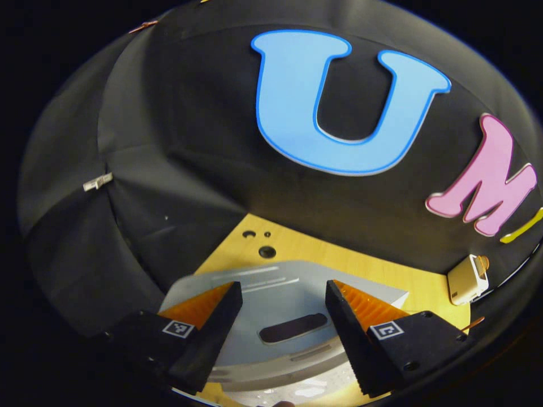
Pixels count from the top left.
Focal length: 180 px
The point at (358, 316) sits three inches from the camera.
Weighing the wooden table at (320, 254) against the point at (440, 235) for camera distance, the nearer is the point at (440, 235).
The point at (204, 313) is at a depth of three inches.
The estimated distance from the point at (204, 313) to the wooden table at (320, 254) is twenty-one inches.
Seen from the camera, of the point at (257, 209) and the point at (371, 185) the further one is the point at (257, 209).
